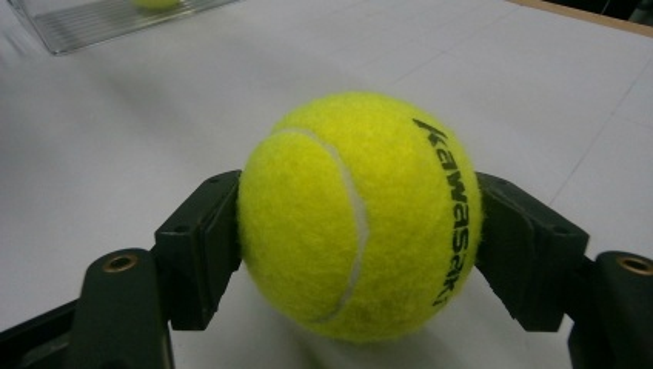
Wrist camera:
Q1. Work out how far point (x=610, y=66) is from the camera's viewpoint. Measure in centimeters. Number only.
A1. 25.1

Q2. Find the distance between the tennis ball at (x=359, y=214) and the camera. Measure in centimeters. Number only.
A2. 5.5

Q3. Depth difference? point (x=60, y=31) vs. point (x=156, y=88). Measure in centimeters. Number only.
A3. 5.5

Q4. Which is the more faraway one, point (x=264, y=33) or point (x=410, y=265)?
A4. point (x=264, y=33)

Q5. Depth ordering question: point (x=481, y=149) in front of point (x=422, y=26) relative to the camera? Write 1 for yes and 0 for no.
A5. 1

Q6. If you measured straight from point (x=610, y=66) to the tennis ball at (x=359, y=214) with a ruler, what would you get (centimeters)? Number only.
A6. 30.2

